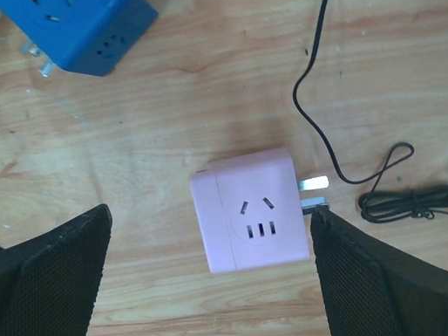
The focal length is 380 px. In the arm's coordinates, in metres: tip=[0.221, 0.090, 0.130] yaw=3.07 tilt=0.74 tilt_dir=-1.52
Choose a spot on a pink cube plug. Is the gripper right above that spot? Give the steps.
Pink cube plug: at (251, 209)
Spot straight below the gripper: (226, 188)
Offset right in the image ≈ 0.014 m
Offset up in the image ≈ -0.011 m
Image right, in the arm's axes = (cos(yaw), sin(yaw)) = (cos(3.07), sin(3.07)) = (-0.997, 0.072)
Image up, in the arm's axes = (-sin(yaw), cos(yaw)) = (-0.072, -0.997)
Move = offset right * image right + offset up * image up = 0.014 * (-0.997, 0.072) + (-0.011) * (-0.072, -0.997) = (-0.013, 0.012) m
Goal = tip + move = (0.221, 0.090) + (-0.013, 0.012) = (0.208, 0.102) m
Length of the move = sqrt((-0.013)^2 + 0.012^2) = 0.018 m
Lined up (within 0.02 m)? 0.018 < 0.02, so yes
